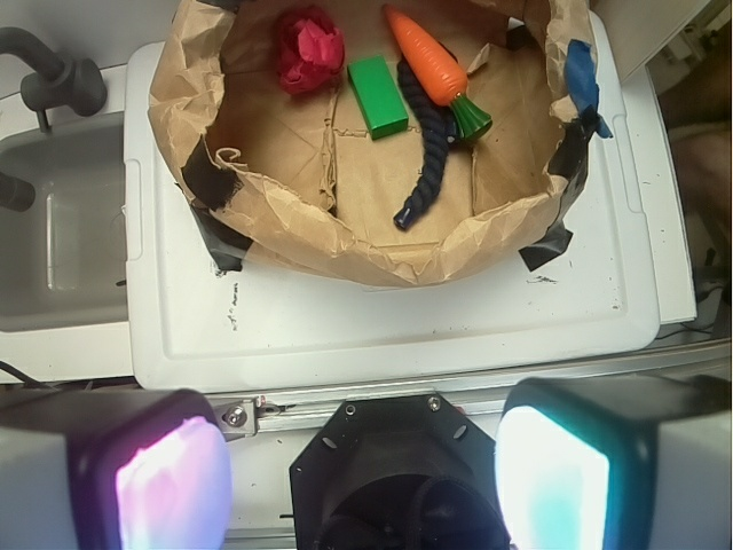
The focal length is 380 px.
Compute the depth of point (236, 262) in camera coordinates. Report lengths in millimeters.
279
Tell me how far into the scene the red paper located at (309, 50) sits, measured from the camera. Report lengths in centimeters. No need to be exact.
25
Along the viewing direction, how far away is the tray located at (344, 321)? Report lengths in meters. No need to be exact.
0.28
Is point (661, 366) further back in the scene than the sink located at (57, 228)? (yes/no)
No
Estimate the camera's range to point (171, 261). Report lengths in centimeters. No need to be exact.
29
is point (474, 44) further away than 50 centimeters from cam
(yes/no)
No
